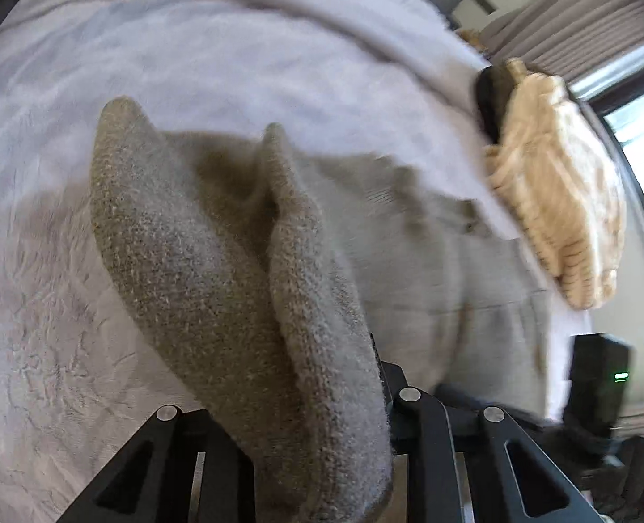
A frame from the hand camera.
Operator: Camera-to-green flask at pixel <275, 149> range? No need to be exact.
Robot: No green flask in view, so I can't say.
Operator: Where along the depth axis is the bed at pixel <193, 55>, counting from the camera? No need to be exact.
Robot: Approximately 18 cm
